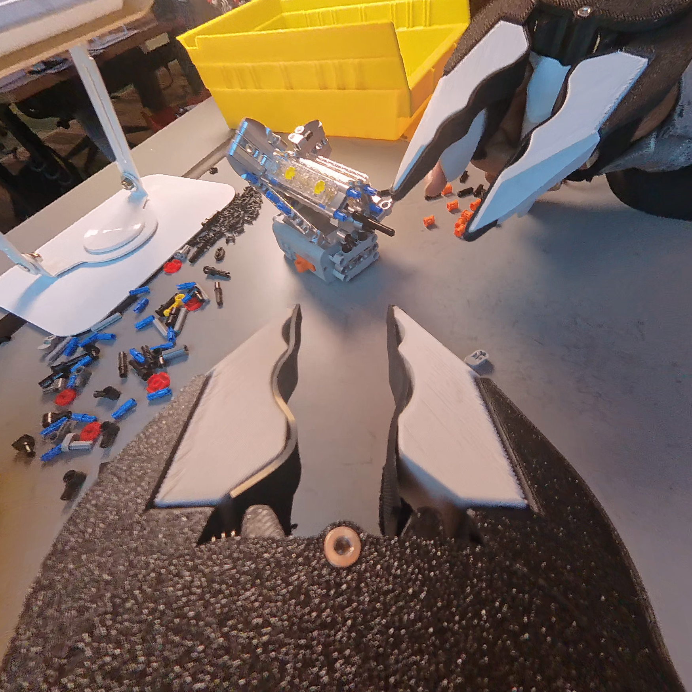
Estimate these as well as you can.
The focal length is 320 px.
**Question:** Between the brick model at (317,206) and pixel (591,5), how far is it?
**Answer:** 16.3 centimeters

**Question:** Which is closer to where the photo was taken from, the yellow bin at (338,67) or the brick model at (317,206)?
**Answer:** The brick model

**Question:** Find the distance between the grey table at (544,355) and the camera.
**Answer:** 19.3 centimeters

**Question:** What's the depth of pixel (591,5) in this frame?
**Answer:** 14.5 centimeters

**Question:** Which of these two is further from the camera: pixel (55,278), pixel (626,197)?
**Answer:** Pixel (55,278)

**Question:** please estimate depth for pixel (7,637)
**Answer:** 15.3 centimeters

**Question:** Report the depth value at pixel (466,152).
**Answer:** 19.7 centimeters

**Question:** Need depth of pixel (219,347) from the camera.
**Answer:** 23.5 centimeters

